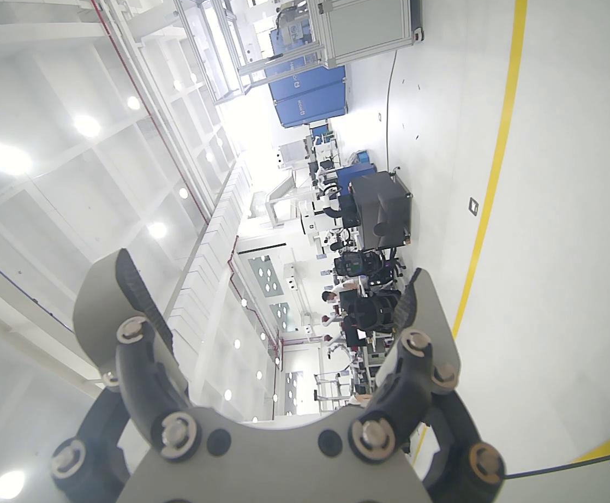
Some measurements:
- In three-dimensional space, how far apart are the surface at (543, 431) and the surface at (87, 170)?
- Best guess: 5.62 metres.
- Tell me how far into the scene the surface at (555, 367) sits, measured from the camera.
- It's about 1.23 metres away.
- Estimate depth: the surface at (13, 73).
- 2.76 metres from the camera.
